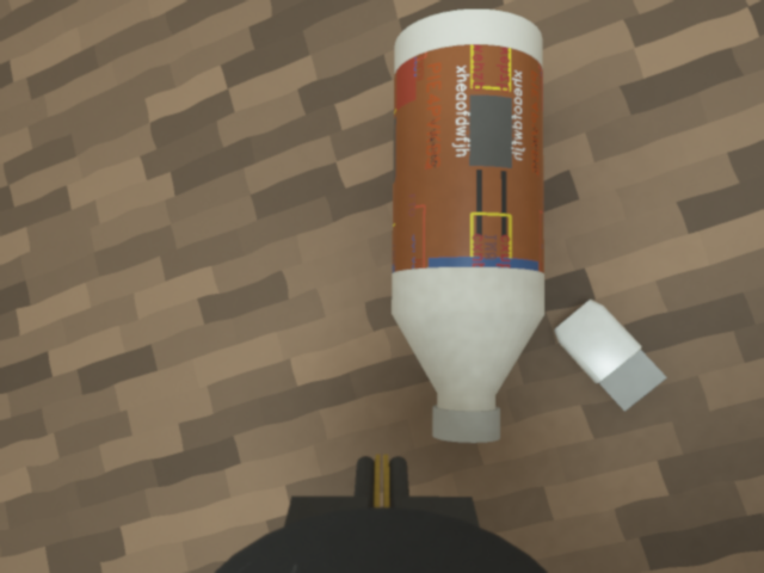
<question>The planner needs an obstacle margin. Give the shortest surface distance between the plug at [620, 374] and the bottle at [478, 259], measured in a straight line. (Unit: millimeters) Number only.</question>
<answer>12</answer>
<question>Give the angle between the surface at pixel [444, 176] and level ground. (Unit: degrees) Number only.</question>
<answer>8</answer>
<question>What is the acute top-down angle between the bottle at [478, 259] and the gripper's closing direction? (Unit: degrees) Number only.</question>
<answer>89</answer>
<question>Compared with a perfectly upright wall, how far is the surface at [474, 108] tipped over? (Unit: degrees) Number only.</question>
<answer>77</answer>
